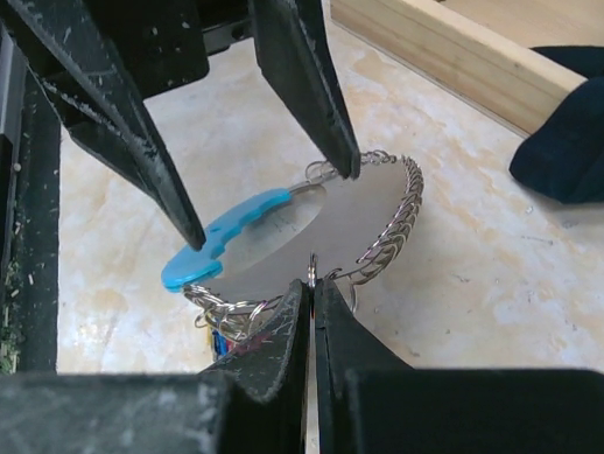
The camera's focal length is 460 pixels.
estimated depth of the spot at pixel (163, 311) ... 26.5 centimeters.
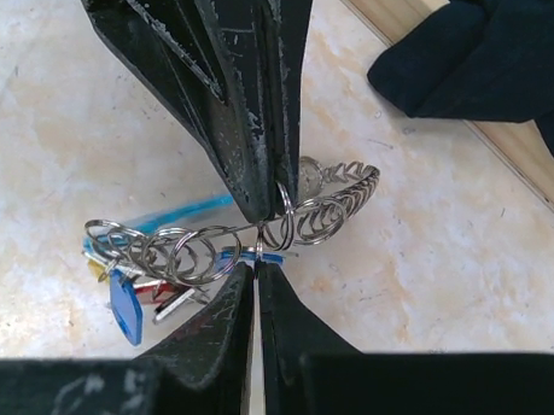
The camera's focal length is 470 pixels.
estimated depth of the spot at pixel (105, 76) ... 29.2 centimeters.
